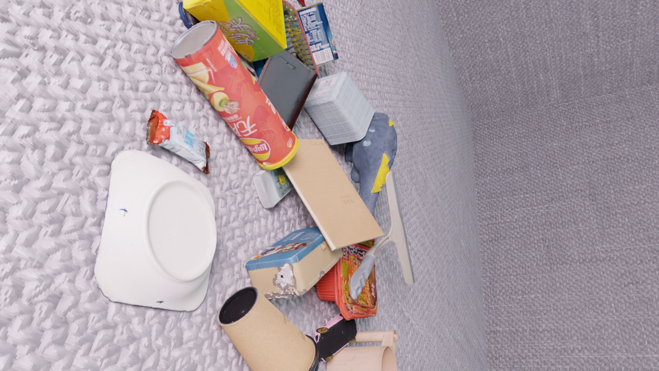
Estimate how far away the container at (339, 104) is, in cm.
92.7
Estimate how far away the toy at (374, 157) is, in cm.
99.1
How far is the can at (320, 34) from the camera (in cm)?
90.3
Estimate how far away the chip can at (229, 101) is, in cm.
64.7
